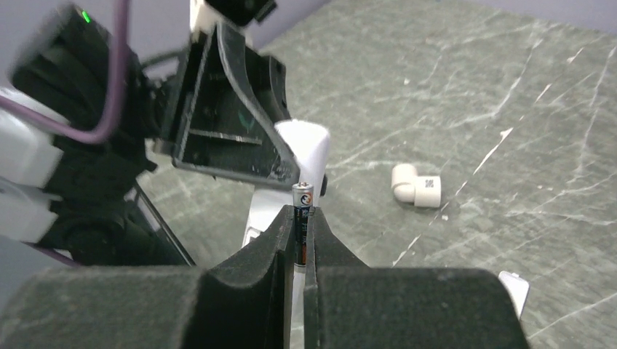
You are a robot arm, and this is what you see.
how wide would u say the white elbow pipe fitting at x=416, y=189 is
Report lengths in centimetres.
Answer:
5.6
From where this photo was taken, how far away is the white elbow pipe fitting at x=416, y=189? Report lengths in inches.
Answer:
14.6
